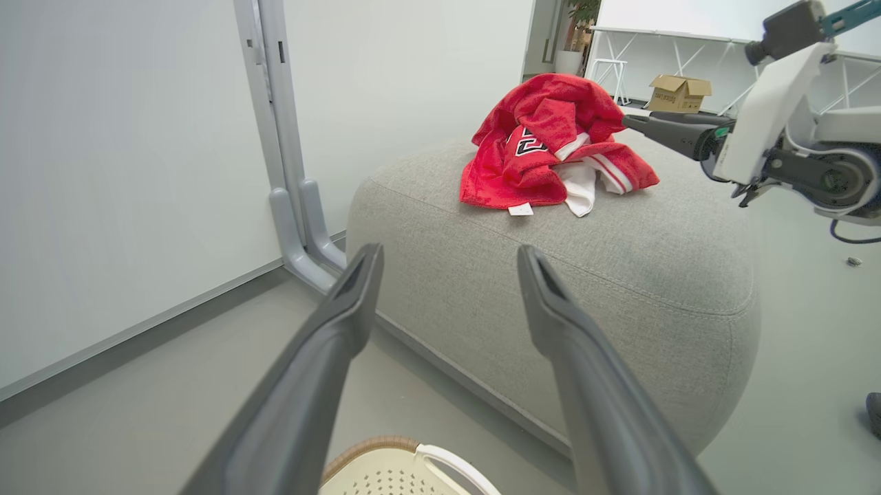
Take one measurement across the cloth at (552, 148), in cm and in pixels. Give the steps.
Real size ~ 15.8 cm
Edge pixels: (540, 75), (561, 202)
Size in pixels = sqrt((561 - 540)**2 + (202 - 75)**2) = 129 px
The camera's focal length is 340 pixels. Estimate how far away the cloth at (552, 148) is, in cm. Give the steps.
Distance from the camera = focal length * real size / size in pixels = 340 * 15.8 / 129 = 41.6 cm
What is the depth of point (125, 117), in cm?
44.9
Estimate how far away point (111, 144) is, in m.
0.45
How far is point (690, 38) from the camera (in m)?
2.88
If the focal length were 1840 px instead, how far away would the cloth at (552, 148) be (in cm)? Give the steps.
Distance from the camera = focal length * real size / size in pixels = 1840 * 15.8 / 129 = 225.4 cm
